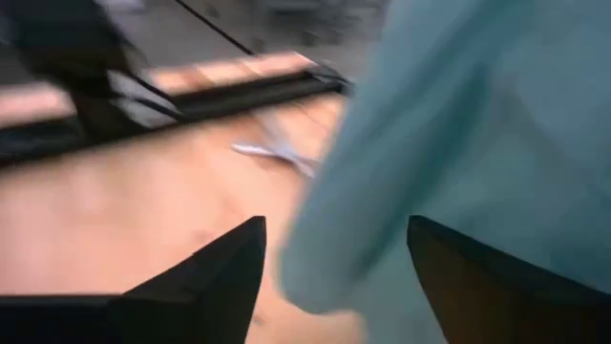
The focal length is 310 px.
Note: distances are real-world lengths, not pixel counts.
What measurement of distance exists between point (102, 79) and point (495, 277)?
0.38 meters

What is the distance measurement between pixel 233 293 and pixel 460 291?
56 mm

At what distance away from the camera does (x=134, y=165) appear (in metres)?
0.35

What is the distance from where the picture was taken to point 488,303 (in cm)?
6.6

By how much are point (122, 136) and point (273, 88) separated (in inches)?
9.27

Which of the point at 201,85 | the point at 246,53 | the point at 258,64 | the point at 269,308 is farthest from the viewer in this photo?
the point at 246,53

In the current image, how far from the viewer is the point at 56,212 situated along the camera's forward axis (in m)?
0.29

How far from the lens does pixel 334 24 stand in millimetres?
3212

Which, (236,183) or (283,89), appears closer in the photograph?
(236,183)

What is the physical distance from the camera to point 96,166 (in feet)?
1.12

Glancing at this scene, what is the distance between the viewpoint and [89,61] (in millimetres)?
291

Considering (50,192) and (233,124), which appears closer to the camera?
(50,192)

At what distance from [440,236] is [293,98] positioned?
0.44m

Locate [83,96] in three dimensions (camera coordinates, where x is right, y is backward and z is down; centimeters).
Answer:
(-23.7, -32.3, -8.3)

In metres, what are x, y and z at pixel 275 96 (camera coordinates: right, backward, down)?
(-0.051, -0.485, -0.122)

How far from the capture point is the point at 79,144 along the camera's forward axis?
34.8cm

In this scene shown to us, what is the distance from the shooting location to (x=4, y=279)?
23.8cm

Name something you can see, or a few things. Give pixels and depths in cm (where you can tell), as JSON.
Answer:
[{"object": "hanging cloth", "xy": [458, 143]}, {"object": "fork", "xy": [277, 152], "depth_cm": 39.3}]
